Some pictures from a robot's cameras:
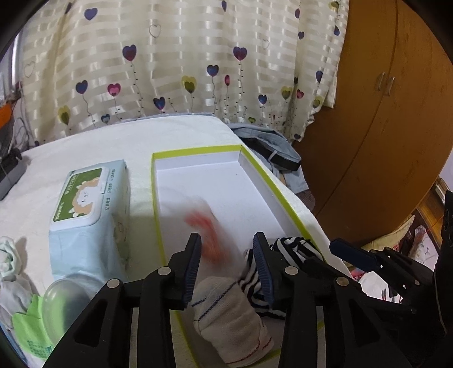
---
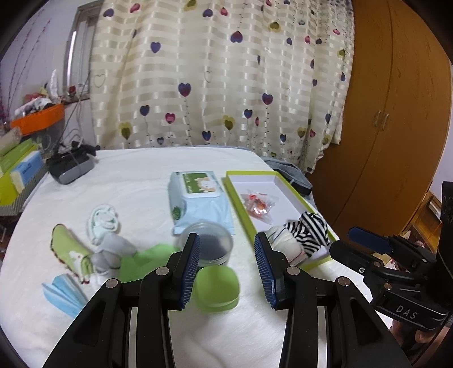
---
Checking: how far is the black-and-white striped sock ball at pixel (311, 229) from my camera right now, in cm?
28.4 cm
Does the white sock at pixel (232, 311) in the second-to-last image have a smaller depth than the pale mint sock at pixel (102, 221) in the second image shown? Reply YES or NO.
YES
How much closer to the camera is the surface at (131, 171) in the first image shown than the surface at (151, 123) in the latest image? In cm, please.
37.9 cm
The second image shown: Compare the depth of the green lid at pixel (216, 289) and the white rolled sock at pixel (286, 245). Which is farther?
The white rolled sock
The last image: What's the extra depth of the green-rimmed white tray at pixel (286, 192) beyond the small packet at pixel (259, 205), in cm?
9.3 cm
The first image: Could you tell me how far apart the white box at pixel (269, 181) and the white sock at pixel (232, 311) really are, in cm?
17.8 cm
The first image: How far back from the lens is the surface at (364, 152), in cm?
60.5 cm
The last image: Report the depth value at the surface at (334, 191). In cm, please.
97.1 cm
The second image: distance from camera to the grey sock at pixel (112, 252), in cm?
17.7 cm
